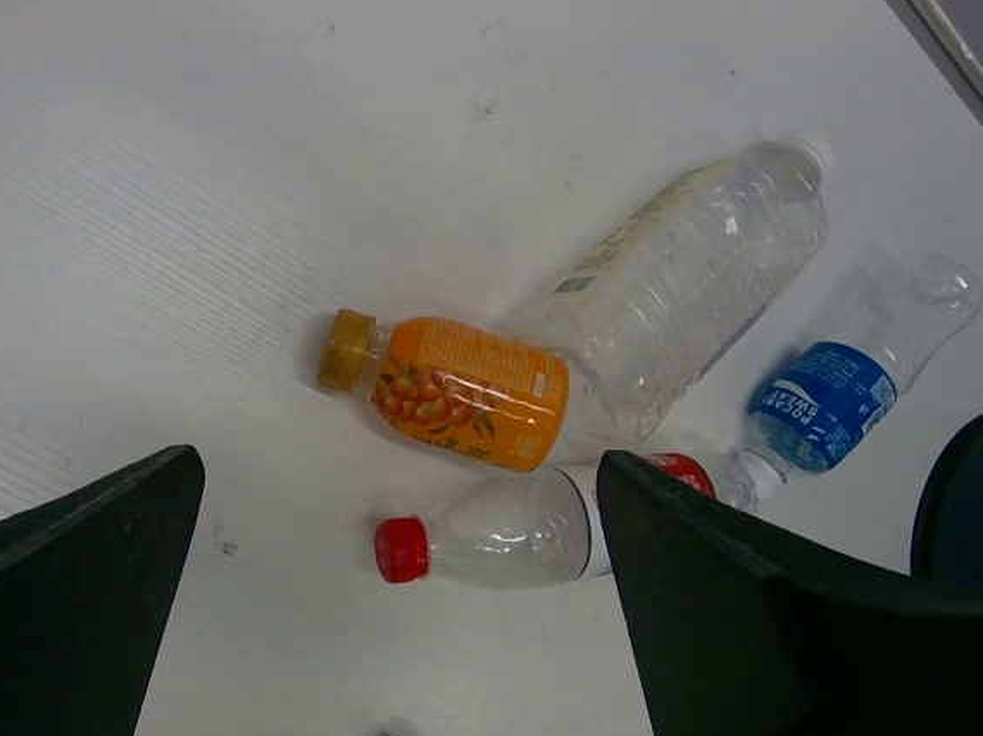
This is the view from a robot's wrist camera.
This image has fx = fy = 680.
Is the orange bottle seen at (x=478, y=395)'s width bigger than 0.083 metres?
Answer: no
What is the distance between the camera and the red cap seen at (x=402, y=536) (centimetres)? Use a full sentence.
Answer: From the lens, the red cap seen at (x=402, y=536) is about 32.6 centimetres away.
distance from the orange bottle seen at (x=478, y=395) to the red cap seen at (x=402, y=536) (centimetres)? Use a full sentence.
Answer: Taking depth into account, the orange bottle seen at (x=478, y=395) and the red cap seen at (x=402, y=536) are 7.9 centimetres apart.
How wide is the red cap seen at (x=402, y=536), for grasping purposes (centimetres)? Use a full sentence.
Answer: For the red cap seen at (x=402, y=536), the width is 2.5 centimetres.
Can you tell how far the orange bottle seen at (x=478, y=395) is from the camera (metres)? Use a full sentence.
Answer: The orange bottle seen at (x=478, y=395) is at a depth of 0.309 metres.
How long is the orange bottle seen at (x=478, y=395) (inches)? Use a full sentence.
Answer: The length of the orange bottle seen at (x=478, y=395) is about 4.5 inches.
